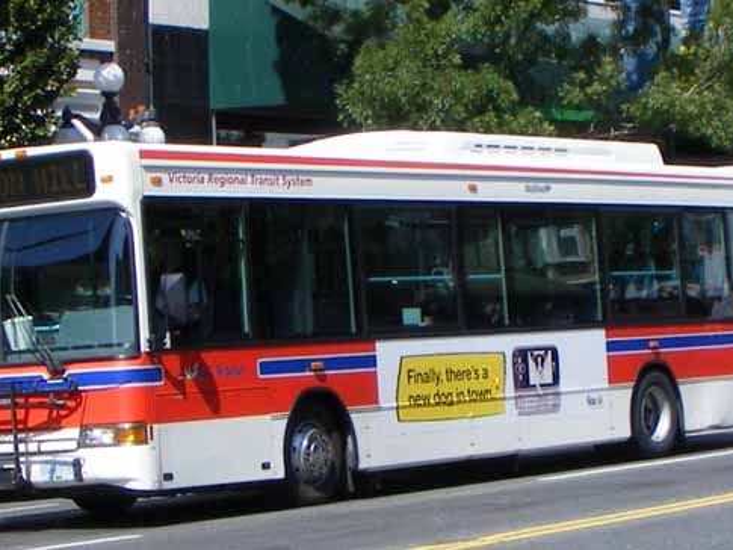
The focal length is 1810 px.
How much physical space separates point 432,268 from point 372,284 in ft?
2.90

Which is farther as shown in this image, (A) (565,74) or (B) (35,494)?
(A) (565,74)

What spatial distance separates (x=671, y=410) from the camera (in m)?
19.8

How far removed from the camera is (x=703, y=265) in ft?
66.2

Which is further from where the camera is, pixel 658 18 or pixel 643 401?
pixel 658 18

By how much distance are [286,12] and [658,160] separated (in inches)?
335

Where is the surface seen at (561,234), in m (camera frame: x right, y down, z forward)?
(1.97, -0.41, 18.48)

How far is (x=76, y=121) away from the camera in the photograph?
1867 cm

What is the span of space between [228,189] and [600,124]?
1308 centimetres

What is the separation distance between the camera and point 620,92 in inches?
1056

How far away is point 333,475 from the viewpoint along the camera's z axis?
51.8 feet

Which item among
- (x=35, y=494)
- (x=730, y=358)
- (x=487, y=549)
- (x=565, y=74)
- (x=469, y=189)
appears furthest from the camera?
(x=565, y=74)

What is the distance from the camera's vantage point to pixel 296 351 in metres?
15.5

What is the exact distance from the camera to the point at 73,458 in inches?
549

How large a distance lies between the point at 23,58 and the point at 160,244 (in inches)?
298

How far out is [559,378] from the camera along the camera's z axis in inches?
714

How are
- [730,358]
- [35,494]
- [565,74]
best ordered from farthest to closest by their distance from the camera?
[565,74] > [730,358] > [35,494]

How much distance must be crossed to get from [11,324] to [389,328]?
12.0 feet

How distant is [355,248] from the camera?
16.1m

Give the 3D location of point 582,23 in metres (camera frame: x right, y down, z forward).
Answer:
(3.34, -3.89, 28.17)

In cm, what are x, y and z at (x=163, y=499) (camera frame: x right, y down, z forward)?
(-201, 223, 1797)

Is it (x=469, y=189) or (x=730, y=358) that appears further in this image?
(x=730, y=358)

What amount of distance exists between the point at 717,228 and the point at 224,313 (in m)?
7.66
